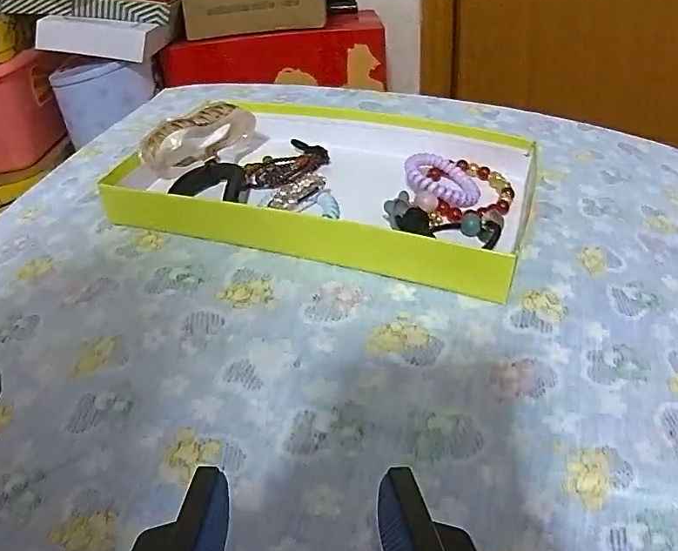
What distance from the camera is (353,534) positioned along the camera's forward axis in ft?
0.60

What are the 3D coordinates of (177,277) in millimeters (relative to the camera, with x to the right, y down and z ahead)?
(-95, 0, 307)

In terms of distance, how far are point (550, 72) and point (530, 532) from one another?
1059 millimetres

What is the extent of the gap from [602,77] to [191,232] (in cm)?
104.1

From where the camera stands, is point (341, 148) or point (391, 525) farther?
point (341, 148)

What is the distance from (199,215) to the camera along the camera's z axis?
0.32 metres

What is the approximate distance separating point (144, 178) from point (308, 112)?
139mm

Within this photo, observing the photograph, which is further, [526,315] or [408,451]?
[526,315]

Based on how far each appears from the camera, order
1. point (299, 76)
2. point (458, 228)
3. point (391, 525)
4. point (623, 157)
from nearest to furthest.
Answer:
point (391, 525)
point (458, 228)
point (623, 157)
point (299, 76)

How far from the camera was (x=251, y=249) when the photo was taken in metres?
0.33

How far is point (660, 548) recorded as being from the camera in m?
0.17

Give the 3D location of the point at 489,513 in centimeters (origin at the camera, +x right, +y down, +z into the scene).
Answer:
(6.0, 9.0, 18.7)

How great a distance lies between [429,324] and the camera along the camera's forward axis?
0.887ft

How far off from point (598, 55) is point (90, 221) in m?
1.05

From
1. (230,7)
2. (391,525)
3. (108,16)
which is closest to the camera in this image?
(391,525)

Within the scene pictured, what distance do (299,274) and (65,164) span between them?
0.30 m

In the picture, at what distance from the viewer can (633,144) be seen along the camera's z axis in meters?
0.44

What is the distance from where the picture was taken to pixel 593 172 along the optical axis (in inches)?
15.58

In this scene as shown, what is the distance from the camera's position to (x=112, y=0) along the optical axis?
746 millimetres

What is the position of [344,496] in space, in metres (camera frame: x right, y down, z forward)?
(0.003, 0.086, 0.196)

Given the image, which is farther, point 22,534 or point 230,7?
point 230,7

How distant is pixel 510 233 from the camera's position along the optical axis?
12.85 inches

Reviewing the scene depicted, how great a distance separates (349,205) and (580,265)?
6.03 inches
